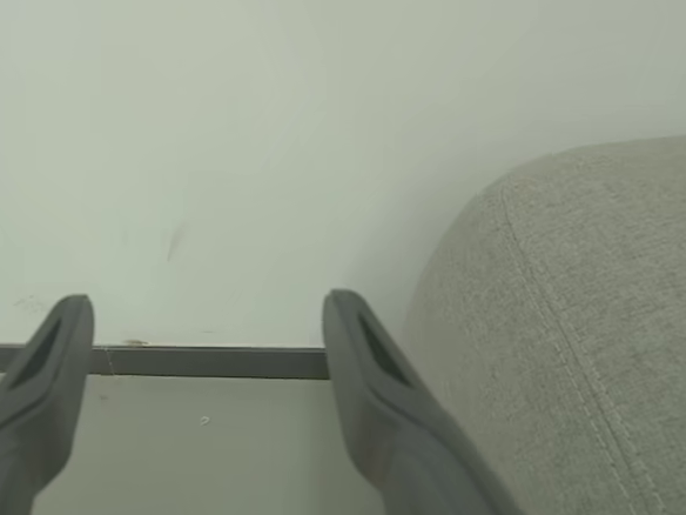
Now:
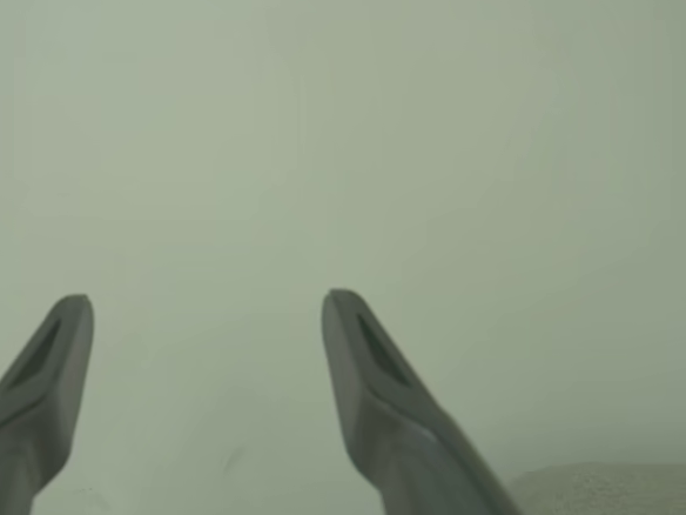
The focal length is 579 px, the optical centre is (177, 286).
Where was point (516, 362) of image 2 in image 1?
[489, 56]
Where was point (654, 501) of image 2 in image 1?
[664, 162]
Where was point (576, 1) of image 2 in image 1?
out of view
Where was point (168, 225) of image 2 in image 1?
out of view
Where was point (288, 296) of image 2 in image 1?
[213, 11]
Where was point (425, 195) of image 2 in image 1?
out of view
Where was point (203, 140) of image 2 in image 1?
out of view
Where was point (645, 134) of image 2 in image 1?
out of view
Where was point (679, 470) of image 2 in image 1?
out of view
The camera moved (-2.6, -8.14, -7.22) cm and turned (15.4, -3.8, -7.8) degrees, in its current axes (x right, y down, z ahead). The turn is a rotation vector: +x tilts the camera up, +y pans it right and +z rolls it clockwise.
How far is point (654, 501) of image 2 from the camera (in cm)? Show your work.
Same point in image 1: (664, 162)
Lens distortion: too large to triangulate
Estimated depth ≈ 33.2 cm
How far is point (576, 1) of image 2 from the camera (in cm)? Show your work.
Same point in image 1: out of view, so can't triangulate
Estimated depth ≈ 36.2 cm
